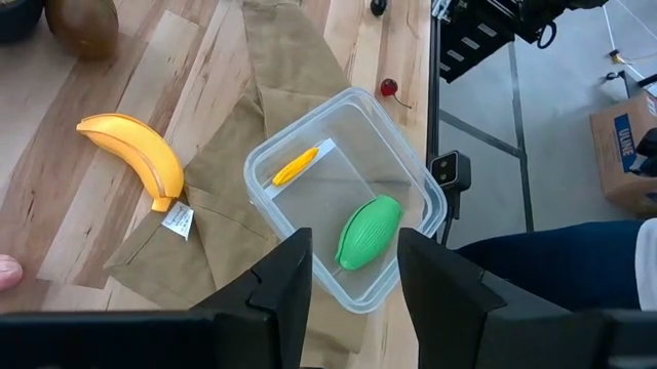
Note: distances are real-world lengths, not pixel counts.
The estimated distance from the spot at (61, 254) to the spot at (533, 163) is 255.6 cm.
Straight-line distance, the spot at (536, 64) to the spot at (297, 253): 331.4 cm.
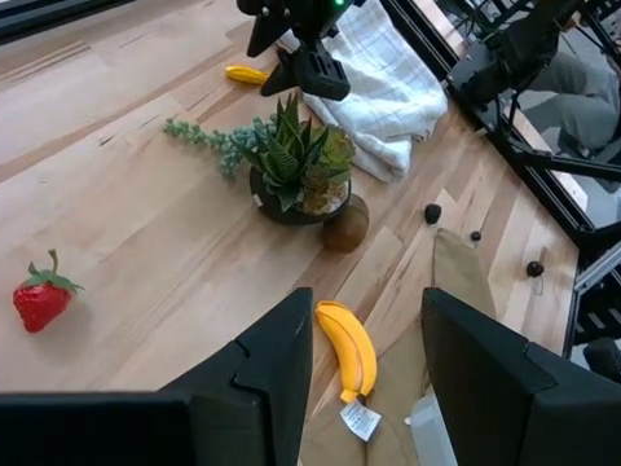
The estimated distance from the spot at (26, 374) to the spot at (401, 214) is 42.1 cm.
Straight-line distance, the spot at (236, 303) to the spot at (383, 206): 24.2 cm.
